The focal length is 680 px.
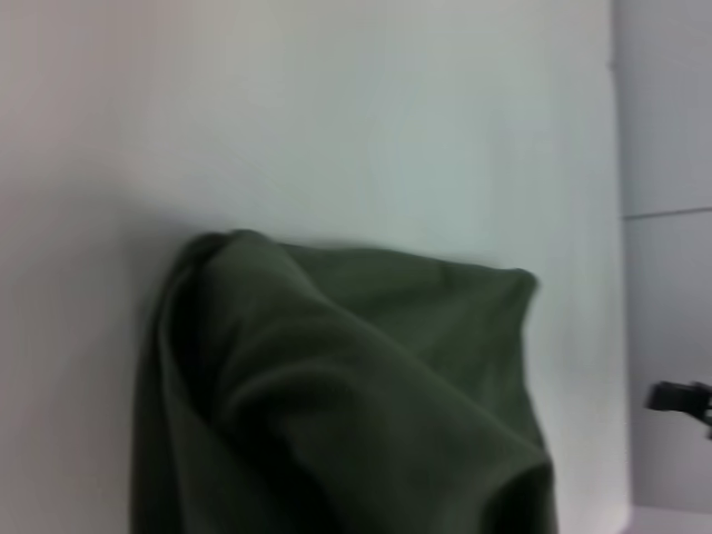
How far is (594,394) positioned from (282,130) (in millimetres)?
547

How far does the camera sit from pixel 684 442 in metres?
0.865

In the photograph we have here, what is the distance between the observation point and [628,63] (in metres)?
0.914

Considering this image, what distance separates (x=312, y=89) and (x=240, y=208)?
0.086 meters

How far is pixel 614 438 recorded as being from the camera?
2.608 ft

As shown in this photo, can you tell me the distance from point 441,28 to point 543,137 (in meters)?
0.215

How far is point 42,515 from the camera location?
221 millimetres

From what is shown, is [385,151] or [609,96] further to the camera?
[609,96]

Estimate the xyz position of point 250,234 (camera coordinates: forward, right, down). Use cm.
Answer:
(29.3, -4.2, -1.6)

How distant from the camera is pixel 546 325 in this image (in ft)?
2.058

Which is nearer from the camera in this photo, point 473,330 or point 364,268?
point 364,268

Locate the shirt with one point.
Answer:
(346,389)

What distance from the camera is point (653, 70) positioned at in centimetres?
89.4

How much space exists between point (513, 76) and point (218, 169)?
37.8 centimetres

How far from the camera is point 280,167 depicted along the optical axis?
32.5cm

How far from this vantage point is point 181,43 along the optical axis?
279 millimetres

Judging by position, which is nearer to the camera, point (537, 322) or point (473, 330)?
point (473, 330)

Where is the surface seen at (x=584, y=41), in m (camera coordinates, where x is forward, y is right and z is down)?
(0.789, 0.272, -0.265)
